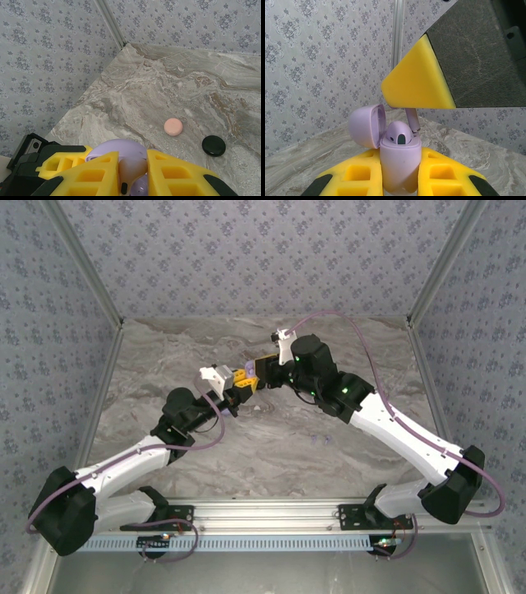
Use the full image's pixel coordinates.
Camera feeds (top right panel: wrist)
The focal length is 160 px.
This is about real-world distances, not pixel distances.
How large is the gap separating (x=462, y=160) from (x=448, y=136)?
0.14 meters

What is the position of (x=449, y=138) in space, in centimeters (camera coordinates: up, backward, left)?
(-16.1, -63.3, -21.6)

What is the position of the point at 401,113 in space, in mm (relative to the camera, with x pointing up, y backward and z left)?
(-78, -820, -37)

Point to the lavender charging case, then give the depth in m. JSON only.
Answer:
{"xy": [397, 179], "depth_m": 0.079}

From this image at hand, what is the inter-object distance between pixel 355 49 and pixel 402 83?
64.0 centimetres

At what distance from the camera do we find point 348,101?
2.319 ft

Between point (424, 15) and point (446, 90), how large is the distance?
2.575 feet

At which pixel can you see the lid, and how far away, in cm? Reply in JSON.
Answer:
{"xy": [365, 124], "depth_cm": 8.2}

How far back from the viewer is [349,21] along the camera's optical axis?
0.61 metres

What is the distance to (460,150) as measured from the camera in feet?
1.85

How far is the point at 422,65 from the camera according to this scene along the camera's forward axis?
68 mm

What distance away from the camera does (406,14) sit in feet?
2.63

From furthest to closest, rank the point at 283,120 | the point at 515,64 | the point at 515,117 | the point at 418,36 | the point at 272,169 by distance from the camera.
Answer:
the point at 418,36 > the point at 515,117 > the point at 283,120 > the point at 272,169 > the point at 515,64

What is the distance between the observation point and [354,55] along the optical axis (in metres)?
0.67

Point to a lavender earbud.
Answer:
(412, 118)

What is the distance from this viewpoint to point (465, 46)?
0.208ft

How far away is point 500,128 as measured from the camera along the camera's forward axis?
25.80 inches

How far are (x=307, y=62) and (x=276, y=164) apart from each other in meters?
0.32

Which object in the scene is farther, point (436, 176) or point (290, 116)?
point (290, 116)

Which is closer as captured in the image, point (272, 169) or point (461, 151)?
point (272, 169)
